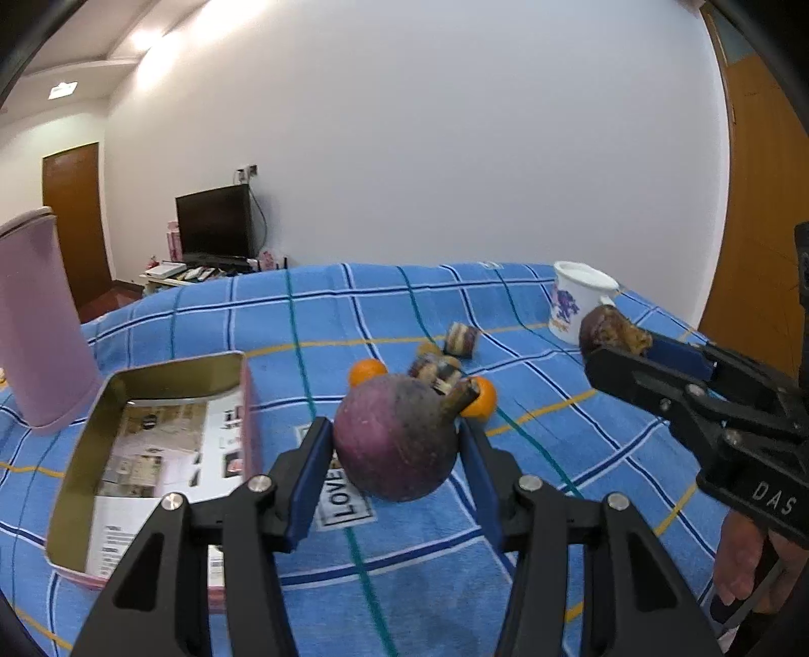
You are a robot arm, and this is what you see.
Which direction in the image, down or up, should the dark television be moved toward the purple round fruit at (394, 429)? -> down
Image-space vertical direction needed to move the blue plaid cloth at (411, 580) onto the dark television: up or down? -> up
Check this for me: is the purple round fruit at (394, 429) narrower than 8.1 centimeters? (Y/N) -> Y
